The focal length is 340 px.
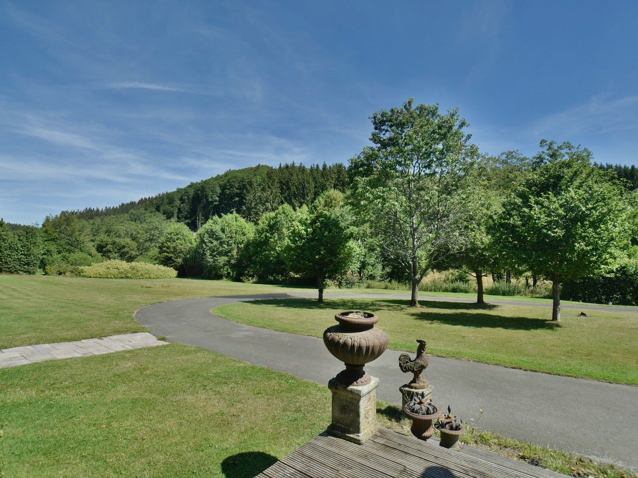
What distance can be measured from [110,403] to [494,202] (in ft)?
70.5

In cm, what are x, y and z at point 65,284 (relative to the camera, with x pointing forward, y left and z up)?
(3292, 2452, -438)

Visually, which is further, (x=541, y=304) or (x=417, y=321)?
(x=541, y=304)

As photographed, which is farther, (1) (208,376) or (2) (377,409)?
(1) (208,376)

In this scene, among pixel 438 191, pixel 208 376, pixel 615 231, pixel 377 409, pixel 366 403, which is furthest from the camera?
pixel 438 191

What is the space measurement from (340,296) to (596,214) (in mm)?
17294

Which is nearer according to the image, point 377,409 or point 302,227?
point 377,409

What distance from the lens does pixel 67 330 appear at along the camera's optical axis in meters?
12.8

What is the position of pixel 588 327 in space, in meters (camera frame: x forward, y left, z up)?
(14.38, -11.29, -3.72)

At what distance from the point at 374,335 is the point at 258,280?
41.9 metres

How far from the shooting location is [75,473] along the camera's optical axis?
4.35m

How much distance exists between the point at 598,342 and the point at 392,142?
14.5m

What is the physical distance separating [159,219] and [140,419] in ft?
262

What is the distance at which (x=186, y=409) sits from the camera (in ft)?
20.3

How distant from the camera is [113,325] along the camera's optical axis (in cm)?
1373

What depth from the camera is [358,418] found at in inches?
165

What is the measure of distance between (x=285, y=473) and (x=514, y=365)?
300 inches

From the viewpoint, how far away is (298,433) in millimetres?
5385

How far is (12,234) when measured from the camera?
46.0 m

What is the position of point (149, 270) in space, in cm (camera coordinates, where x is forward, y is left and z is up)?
(4808, 2400, -450)

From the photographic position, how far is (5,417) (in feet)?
18.7

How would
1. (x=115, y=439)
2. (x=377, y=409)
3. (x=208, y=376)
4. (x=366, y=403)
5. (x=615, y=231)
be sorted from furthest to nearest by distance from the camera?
(x=615, y=231), (x=208, y=376), (x=377, y=409), (x=115, y=439), (x=366, y=403)

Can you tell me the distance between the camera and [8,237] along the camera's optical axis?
4461cm
